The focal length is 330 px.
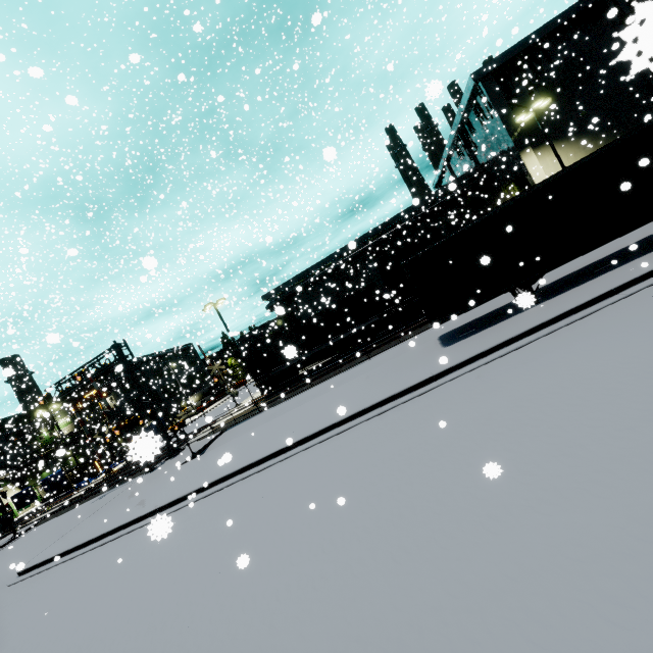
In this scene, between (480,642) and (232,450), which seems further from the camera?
(232,450)

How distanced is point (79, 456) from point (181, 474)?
1823 inches

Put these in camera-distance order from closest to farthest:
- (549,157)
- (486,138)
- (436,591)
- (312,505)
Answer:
(436,591) → (312,505) → (549,157) → (486,138)

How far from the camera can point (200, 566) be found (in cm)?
688

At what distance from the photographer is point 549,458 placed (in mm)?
4648

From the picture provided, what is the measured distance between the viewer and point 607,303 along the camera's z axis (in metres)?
8.84

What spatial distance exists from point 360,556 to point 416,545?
0.89 m

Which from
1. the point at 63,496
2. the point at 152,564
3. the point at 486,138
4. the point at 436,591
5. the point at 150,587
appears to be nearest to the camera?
the point at 436,591

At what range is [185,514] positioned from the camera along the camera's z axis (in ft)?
34.7

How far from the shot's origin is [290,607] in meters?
4.52

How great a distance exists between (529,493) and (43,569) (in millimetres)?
18050

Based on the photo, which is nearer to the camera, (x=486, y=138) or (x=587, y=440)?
(x=587, y=440)

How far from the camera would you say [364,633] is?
360 centimetres

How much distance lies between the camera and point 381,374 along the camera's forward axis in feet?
45.0

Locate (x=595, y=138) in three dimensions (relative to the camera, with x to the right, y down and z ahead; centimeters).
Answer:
(2221, -1555, 2697)

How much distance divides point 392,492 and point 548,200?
10883 mm

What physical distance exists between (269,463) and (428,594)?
7.90 meters

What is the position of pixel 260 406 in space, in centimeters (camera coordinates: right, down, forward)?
(-462, 563, 2294)

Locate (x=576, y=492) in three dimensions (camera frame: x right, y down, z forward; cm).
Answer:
(300, 198, 391)

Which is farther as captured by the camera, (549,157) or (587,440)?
(549,157)

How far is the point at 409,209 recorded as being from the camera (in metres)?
39.1

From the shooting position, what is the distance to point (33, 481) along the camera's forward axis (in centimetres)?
5122

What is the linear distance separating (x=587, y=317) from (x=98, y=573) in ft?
51.4
